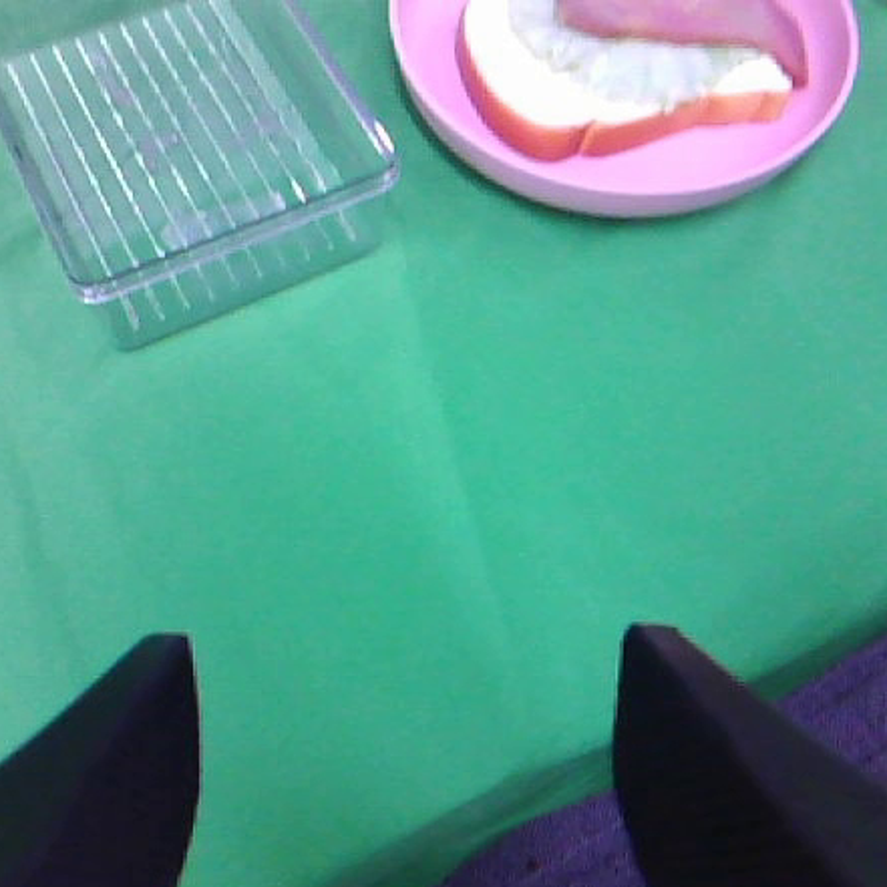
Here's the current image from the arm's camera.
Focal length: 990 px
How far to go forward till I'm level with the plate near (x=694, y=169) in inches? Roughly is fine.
14 inches
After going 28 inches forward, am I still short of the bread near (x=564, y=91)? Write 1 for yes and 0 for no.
0
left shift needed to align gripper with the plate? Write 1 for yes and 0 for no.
0
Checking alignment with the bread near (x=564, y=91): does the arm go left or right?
Right
